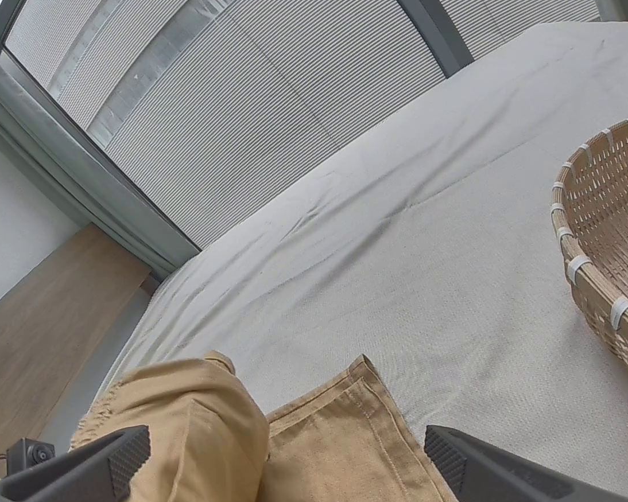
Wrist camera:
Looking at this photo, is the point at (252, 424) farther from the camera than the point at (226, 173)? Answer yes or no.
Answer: No
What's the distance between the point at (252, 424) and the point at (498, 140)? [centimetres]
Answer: 51.7 centimetres
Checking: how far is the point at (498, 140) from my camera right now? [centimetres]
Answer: 43.1 centimetres
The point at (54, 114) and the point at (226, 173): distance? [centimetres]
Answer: 89.3 centimetres
